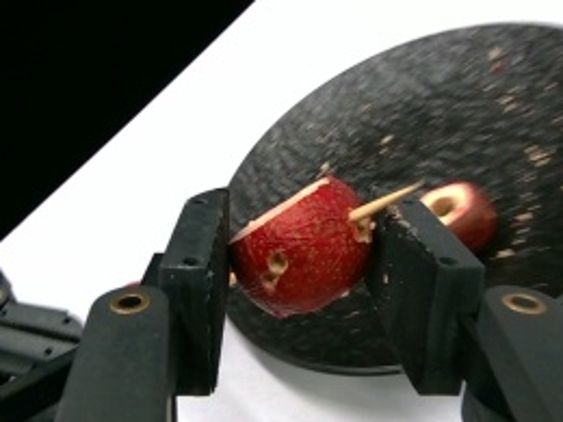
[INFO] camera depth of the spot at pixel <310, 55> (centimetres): 42
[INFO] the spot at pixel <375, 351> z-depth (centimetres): 17
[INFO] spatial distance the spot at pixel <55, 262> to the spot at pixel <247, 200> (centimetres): 24
